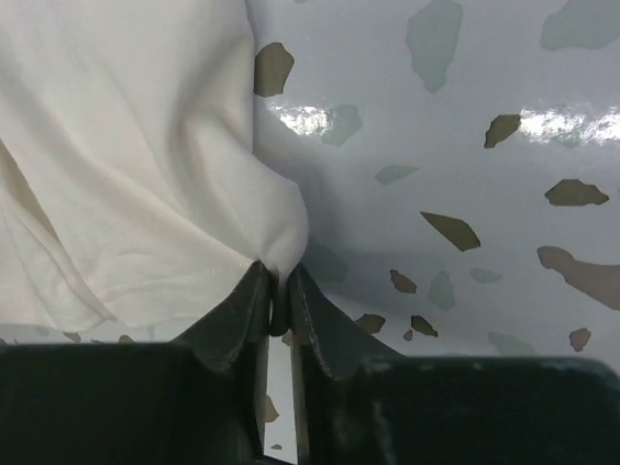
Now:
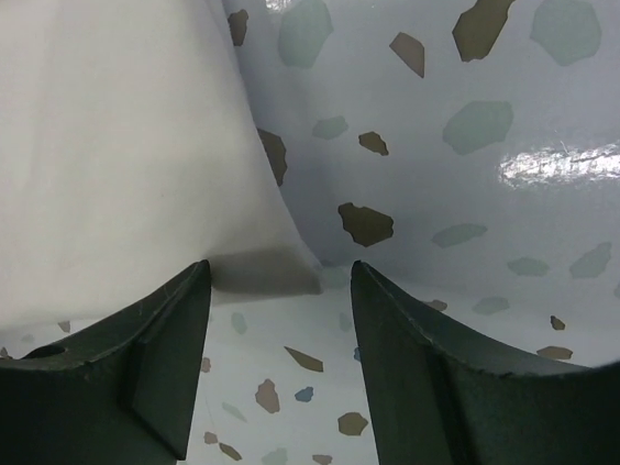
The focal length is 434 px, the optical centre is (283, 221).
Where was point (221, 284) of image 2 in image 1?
moved
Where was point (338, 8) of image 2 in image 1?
out of view
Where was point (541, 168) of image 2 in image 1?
out of view
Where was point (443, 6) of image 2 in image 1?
out of view
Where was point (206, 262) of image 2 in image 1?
on the gripper
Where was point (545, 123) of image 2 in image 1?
out of view
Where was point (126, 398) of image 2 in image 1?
on the gripper
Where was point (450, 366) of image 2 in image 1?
on the gripper
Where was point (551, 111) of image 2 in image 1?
out of view
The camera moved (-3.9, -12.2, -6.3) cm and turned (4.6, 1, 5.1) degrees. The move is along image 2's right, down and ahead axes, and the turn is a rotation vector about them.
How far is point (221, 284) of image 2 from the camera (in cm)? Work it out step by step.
Same point in image 1: it moved, so can't triangulate
Depth ≈ 16.3 cm
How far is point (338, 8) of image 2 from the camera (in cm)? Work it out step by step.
Same point in image 1: out of view, so can't triangulate
Depth ≈ 12.4 cm
